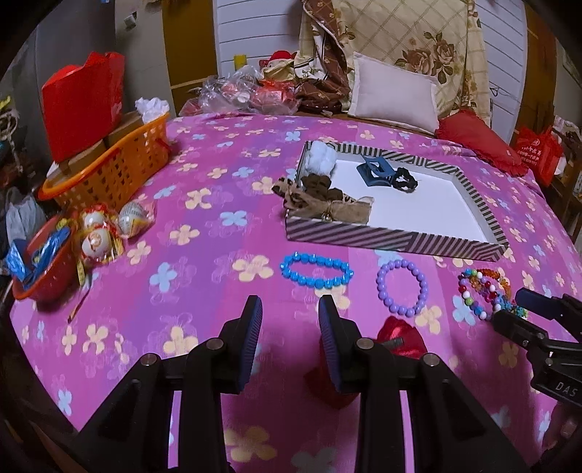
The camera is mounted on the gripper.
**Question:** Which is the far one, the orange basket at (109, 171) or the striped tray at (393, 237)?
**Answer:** The orange basket.

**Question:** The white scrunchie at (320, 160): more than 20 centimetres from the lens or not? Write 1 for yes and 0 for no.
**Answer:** 1

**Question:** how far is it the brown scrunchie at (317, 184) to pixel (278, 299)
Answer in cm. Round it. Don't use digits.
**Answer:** Eighteen centimetres.

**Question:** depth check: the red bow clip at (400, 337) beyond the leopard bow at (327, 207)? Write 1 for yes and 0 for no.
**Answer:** 0

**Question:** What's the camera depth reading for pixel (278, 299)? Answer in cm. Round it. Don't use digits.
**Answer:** Twenty-two centimetres.

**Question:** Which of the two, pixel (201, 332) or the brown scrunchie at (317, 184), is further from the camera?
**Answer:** The brown scrunchie at (317, 184).

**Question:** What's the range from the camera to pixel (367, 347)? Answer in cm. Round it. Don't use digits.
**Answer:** Seven centimetres.

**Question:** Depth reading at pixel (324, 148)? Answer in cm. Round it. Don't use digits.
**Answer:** Thirty-five centimetres.

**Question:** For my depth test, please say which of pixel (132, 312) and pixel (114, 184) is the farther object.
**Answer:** Pixel (114, 184).

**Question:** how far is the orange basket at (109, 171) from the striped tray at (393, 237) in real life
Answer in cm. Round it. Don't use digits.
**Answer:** Forty-four centimetres.

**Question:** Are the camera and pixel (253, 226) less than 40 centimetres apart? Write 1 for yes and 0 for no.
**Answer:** 1

